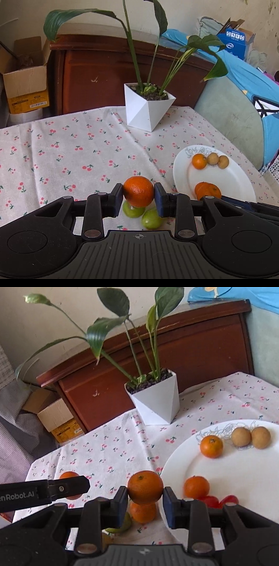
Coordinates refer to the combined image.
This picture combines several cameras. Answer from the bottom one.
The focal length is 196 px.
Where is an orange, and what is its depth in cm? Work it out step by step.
Pixel: (143, 512)
Endpoints: (130, 513), (156, 513)
Apparent span = 156 - 130 = 26 px
Physical span ≈ 2.9 cm
Distance = focal length × physical span / apparent span = 196 × 2.9 / 26 = 21.9 cm
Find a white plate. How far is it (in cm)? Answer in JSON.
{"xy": [265, 491], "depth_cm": 17.9}
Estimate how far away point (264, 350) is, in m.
0.34
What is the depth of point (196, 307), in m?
0.31
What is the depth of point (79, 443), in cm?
42.0
